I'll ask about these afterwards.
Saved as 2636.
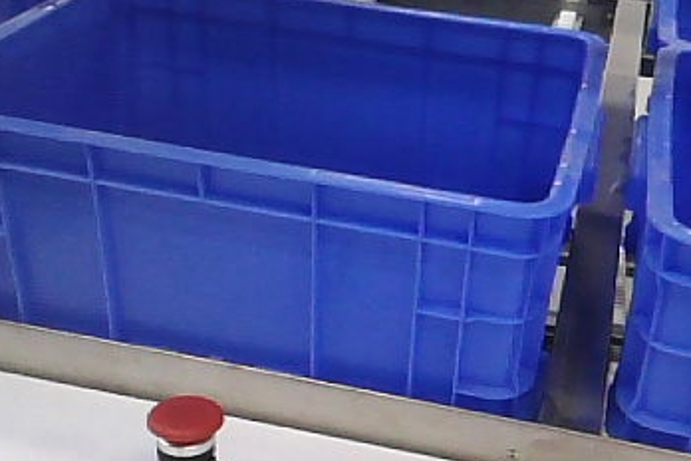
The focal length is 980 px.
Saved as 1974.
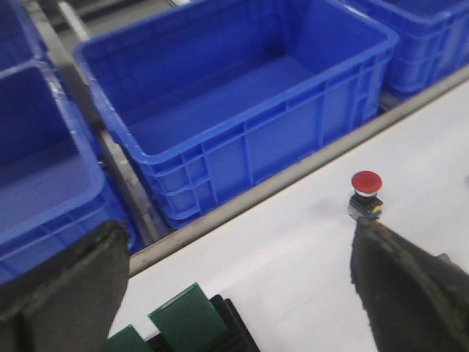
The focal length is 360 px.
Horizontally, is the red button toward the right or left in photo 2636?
left
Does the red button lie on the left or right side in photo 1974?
right
